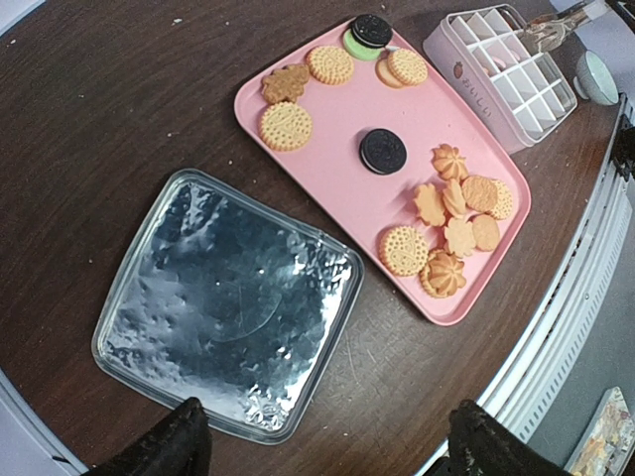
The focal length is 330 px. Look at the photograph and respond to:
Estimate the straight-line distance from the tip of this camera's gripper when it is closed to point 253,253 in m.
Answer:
0.196

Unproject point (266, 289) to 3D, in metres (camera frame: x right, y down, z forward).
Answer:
(-0.049, 0.034, 0.272)

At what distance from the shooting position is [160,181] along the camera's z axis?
0.848 feet

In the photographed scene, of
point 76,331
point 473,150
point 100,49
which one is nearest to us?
point 76,331

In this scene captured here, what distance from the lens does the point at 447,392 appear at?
0.311 m

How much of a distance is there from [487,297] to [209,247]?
0.944ft

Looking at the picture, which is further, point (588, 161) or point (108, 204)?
point (588, 161)

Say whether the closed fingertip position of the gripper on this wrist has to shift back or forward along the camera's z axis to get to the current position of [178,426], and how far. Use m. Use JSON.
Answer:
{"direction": "back", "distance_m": 0.019}

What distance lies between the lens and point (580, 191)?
414 millimetres

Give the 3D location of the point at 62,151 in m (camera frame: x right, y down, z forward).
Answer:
(-0.244, -0.090, 0.234)

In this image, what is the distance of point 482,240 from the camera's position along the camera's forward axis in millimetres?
330

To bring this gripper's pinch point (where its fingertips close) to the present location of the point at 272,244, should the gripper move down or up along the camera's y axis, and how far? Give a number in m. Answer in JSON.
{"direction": "up", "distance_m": 0.056}

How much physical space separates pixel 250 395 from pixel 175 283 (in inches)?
4.40

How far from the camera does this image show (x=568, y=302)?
0.376 m

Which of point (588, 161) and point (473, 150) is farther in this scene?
point (588, 161)

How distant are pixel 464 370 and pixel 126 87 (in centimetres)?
44.6

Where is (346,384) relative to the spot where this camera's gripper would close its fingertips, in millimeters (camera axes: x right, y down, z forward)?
(17, 69, 190)

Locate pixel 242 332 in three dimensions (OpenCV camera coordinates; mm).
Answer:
(-69, 69, 262)

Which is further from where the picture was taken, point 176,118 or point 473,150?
point 473,150

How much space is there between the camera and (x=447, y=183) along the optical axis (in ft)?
1.010

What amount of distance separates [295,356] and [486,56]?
387mm

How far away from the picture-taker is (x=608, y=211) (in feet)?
1.427

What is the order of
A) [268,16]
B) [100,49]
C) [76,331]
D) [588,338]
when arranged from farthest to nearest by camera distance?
[588,338]
[268,16]
[100,49]
[76,331]

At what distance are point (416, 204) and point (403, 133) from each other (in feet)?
0.269

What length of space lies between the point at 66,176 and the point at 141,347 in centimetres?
16.8

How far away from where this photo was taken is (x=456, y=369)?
31.6cm

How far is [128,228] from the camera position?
0.247m
